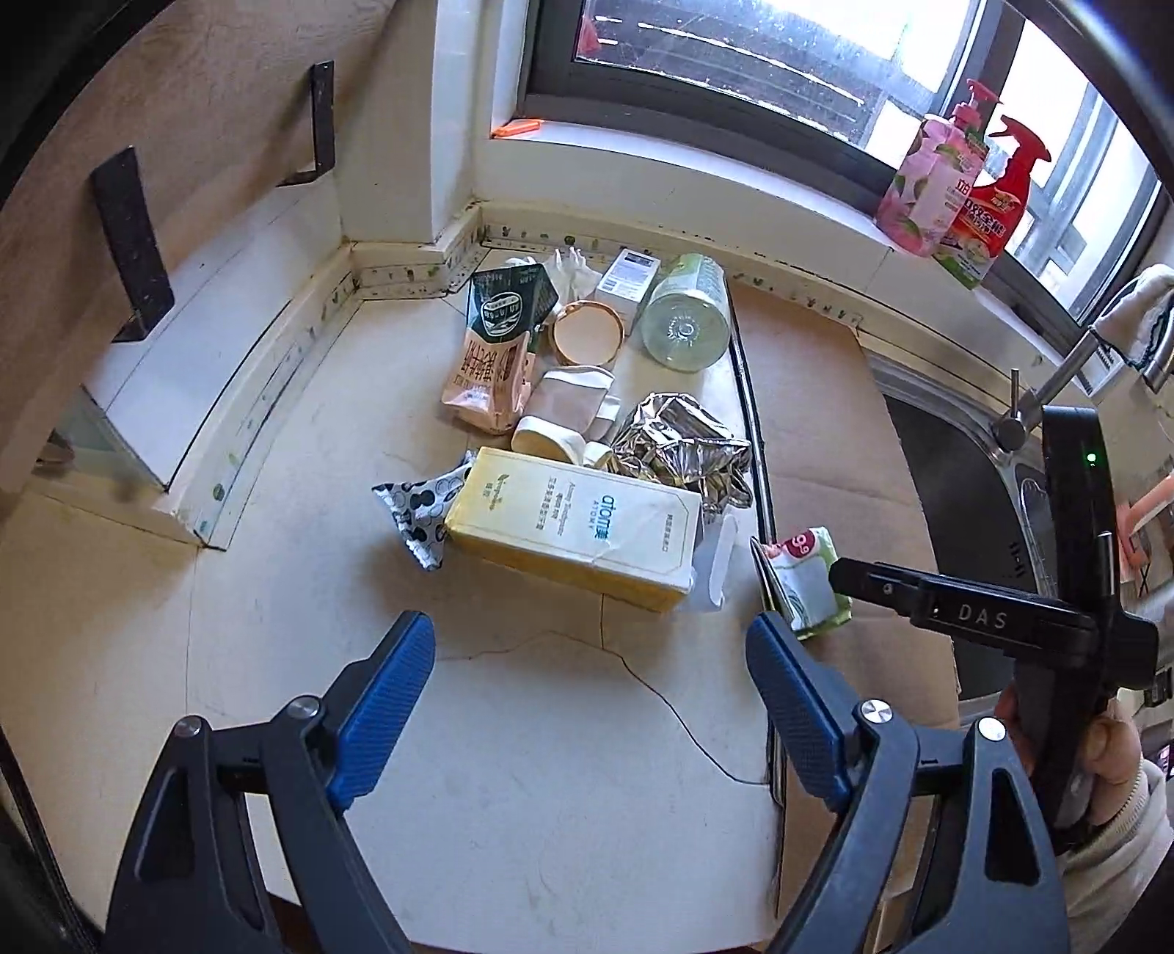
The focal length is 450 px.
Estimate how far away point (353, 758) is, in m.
0.066
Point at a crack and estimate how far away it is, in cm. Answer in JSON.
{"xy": [662, 696], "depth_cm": 20.8}
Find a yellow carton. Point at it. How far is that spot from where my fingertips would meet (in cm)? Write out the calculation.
Where the fingertips would meet: at (583, 614), depth ≈ 13.1 cm
Yellow carton: at (579, 531), depth ≈ 20.3 cm
Ahead = object depth - fingertip depth = 20.3 - 13.1 = 7.2 cm
Right of the fingertips ≈ -0.2 cm
Down from the fingertips ≈ -1.9 cm
Total distance = sqrt(ahead^2 + right^2 + down^2) = sqrt(7.2^2 + (-0.2)^2 + (-1.9)^2) = 7.4 cm
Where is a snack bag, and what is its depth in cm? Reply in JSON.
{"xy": [495, 344], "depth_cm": 26.4}
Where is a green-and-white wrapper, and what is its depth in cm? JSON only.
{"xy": [803, 579], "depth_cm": 23.4}
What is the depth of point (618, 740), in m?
0.193
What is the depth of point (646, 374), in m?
0.324
